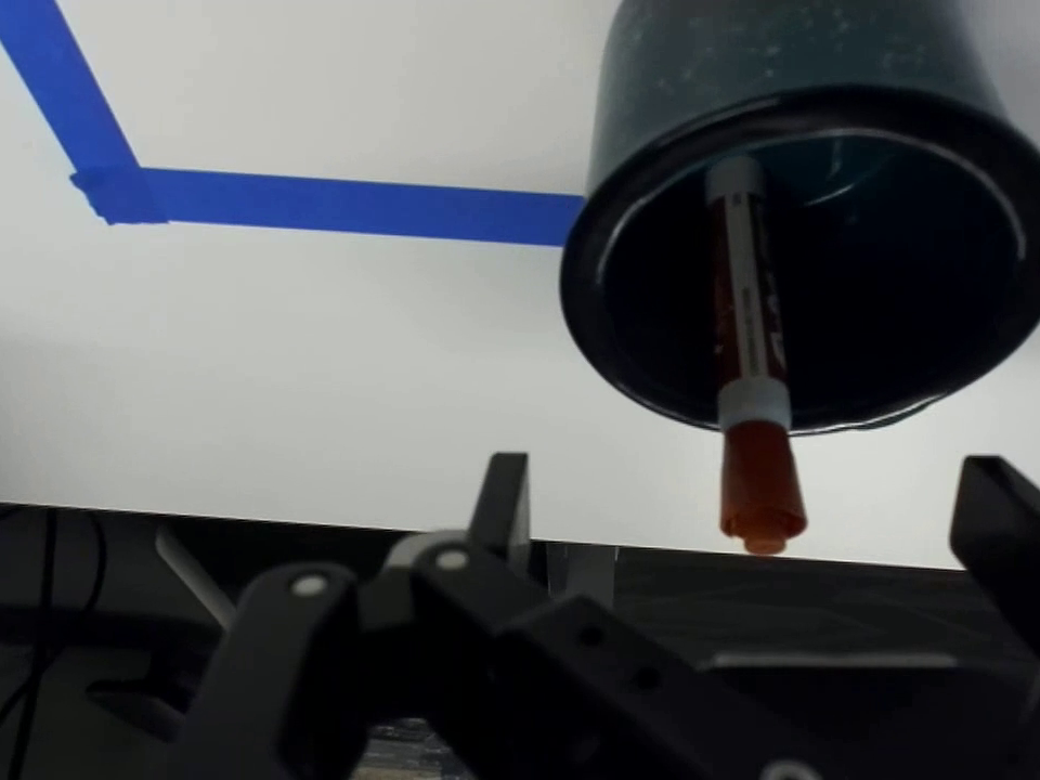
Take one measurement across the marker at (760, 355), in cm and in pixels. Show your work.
True size ≈ 1.5 cm
Endpoints: (719, 357), (786, 355)
Apparent size = √((786 - 719)² + (357 - 355)²) = 67 px
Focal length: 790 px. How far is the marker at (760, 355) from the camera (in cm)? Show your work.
Distance = focal length × true size / apparent size = 790 × 1.5 / 67 = 17.7 cm
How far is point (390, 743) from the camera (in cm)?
307.3
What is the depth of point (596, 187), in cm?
15.6
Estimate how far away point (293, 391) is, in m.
0.365
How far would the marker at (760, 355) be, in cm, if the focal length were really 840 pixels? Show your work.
Distance = focal length × true size / apparent size = 840 × 1.5 / 67 = 18.8 cm
